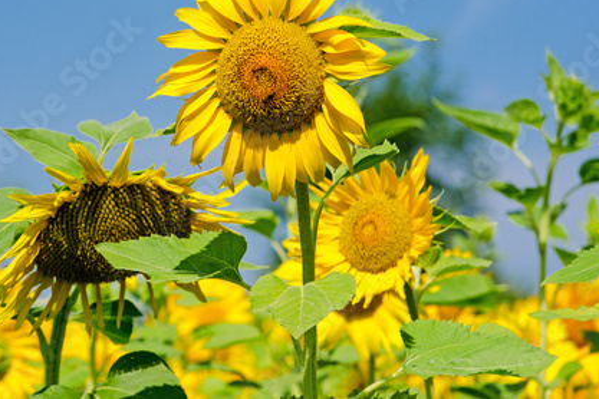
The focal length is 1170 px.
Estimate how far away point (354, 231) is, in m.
1.170
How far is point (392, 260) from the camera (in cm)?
114.8
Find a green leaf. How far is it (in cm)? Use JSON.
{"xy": [469, 350], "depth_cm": 91.9}
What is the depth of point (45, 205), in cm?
100.4
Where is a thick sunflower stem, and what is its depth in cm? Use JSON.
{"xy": [58, 340], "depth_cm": 106.1}
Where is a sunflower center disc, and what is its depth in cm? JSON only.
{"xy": [107, 227], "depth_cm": 100.1}
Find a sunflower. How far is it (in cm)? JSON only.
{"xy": [94, 226], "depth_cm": 100.2}
